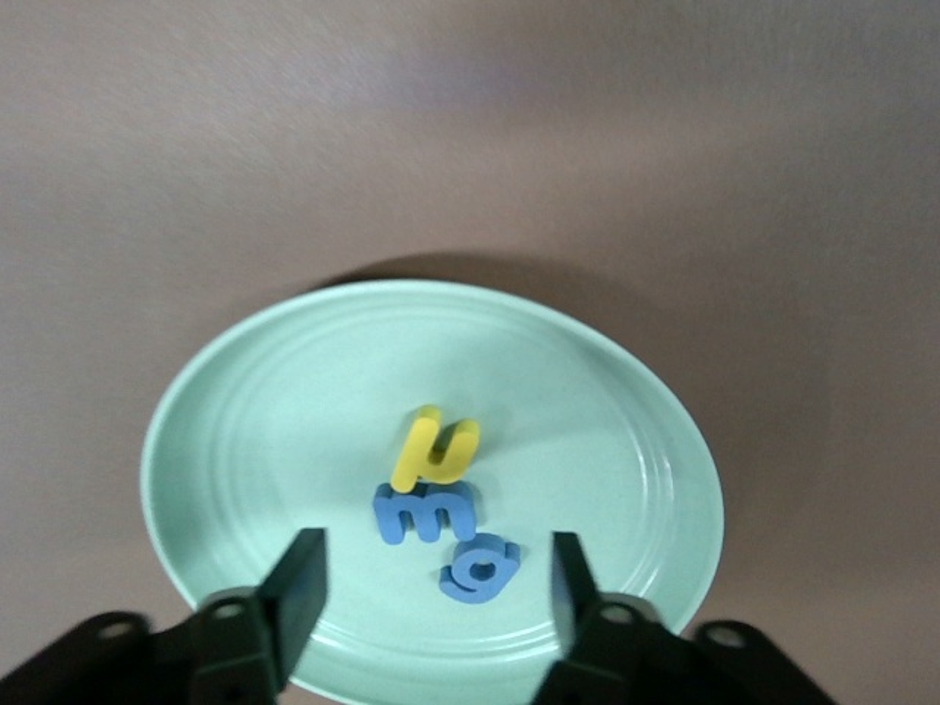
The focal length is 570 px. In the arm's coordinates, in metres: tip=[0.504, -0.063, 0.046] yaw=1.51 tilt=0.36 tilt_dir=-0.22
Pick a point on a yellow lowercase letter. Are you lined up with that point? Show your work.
Yellow lowercase letter: pixel (434, 448)
Going straight down, the gripper lands at: (452, 483)
Gap right in the image ≈ -0.007 m
Gap up in the image ≈ 0.010 m
Image right, in the arm's axes = (cos(yaw), sin(yaw)) = (cos(1.51), sin(1.51)) = (0.061, 0.998)
Image up, in the arm's axes = (-sin(yaw), cos(yaw)) = (-0.998, 0.061)
Move = gap right · image right + gap up · image up = -0.007 · (0.061, 0.998) + 0.010 · (-0.998, 0.061) = (-0.010, -0.006) m
Target = tip + move = (0.504, -0.063) + (-0.010, -0.006) = (0.494, -0.069) m
Distance to move = √((-0.010)² + (-0.006)²) = 0.012 m
Lined up (within 0.02 m)? 0.012 < 0.02, so yes
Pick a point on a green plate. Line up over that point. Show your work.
Green plate: pixel (250, 426)
Going straight down, the gripper lands at: (452, 483)
Gap right in the image ≈ -0.072 m
Gap up in the image ≈ 0.018 m
Image right, in the arm's axes = (cos(yaw), sin(yaw)) = (cos(1.51), sin(1.51)) = (0.061, 0.998)
Image up, in the arm's axes = (-sin(yaw), cos(yaw)) = (-0.998, 0.061)
Move = gap right · image right + gap up · image up = -0.072 · (0.061, 0.998) + 0.018 · (-0.998, 0.061) = (-0.022, -0.071) m
Target = tip + move = (0.504, -0.063) + (-0.022, -0.071) = (0.482, -0.134) m
Distance to move = √((-0.022)² + (-0.071)²) = 0.074 m
Lined up to begin with (within 0.02 m)? 0.074 ≥ 0.02, so no
